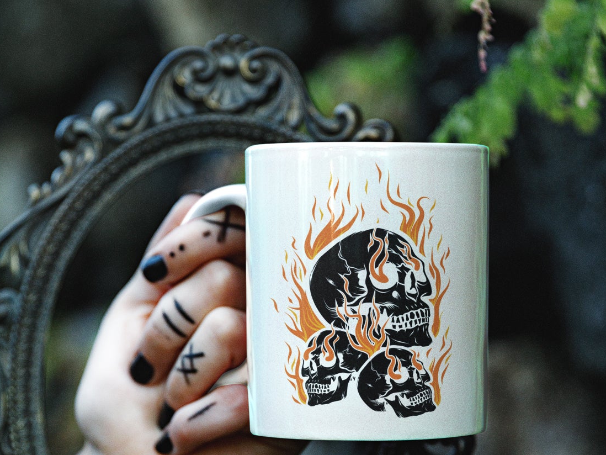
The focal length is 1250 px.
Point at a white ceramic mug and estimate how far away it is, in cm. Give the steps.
Location: (363, 287)
Endpoints: (349, 142), (380, 438)
Apparent span = sqrt((380 - 349)^2 + (438 - 142)^2) = 298 px
Physical span ≈ 9.5 cm
Distance from the camera = focal length * physical span / apparent span = 1250 * 9.5 / 298 = 39.8 cm
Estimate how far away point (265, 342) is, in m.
0.41
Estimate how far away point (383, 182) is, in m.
0.40
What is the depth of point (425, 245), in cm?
40.1
